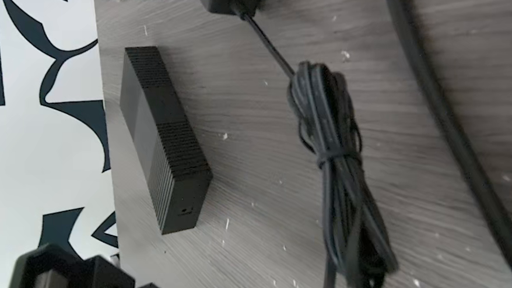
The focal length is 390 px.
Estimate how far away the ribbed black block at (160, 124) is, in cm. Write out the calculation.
Physical span ≈ 15.2 cm
Edges: (135, 46), (193, 227)
Apparent span = √((193 - 135)² + (227 - 46)²) = 190 px
Depth = focal length · physical span / apparent span = 390 · 15.2 / 190 = 31.2 cm
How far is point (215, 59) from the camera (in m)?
0.26
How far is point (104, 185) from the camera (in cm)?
67.8
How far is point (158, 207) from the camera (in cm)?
30.5
